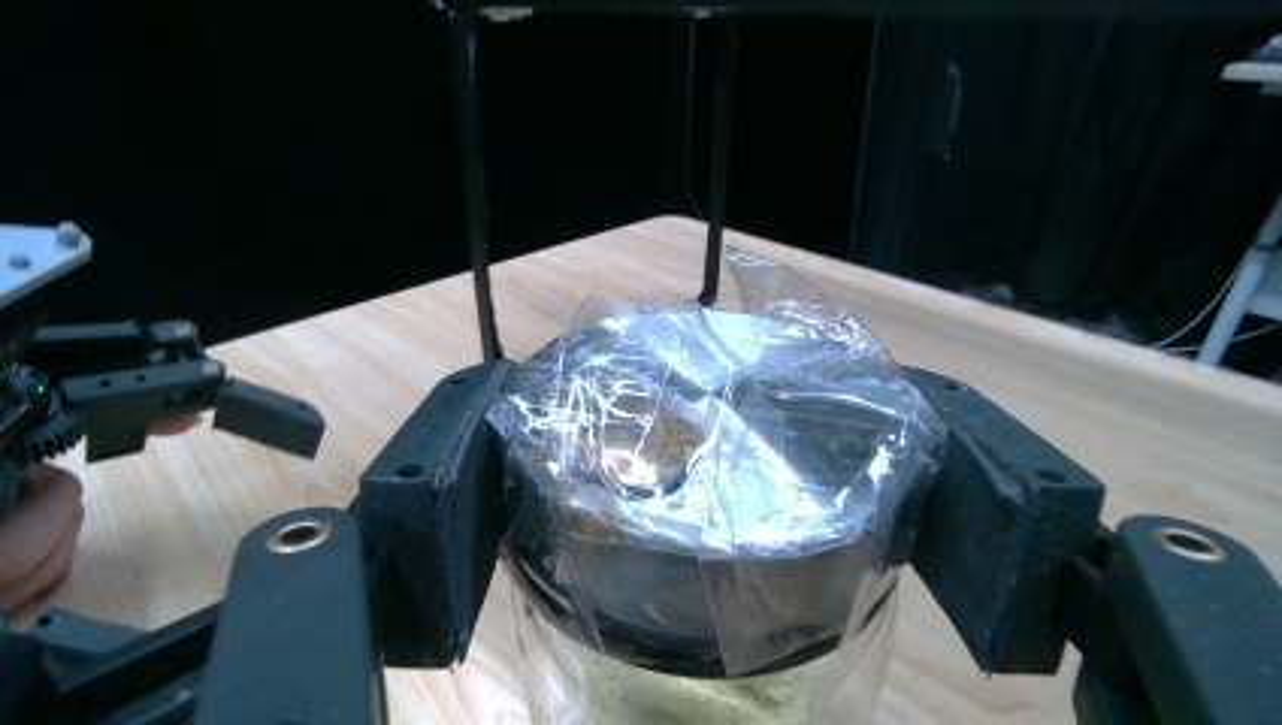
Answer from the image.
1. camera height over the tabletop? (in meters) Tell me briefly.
The camera is 0.202 m above the tabletop.
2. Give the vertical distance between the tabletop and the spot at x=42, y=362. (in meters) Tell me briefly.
Relative to the tabletop, the height of the spot at x=42, y=362 is 0.097 m.
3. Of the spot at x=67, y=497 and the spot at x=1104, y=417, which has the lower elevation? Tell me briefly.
The one that's lower is the spot at x=1104, y=417.
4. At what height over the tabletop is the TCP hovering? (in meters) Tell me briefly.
To bring its tips level with the tabletop, the hand must descend 0.142 m.
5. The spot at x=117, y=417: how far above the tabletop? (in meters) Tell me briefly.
Relative to the tabletop, the height of the spot at x=117, y=417 is 0.075 m.
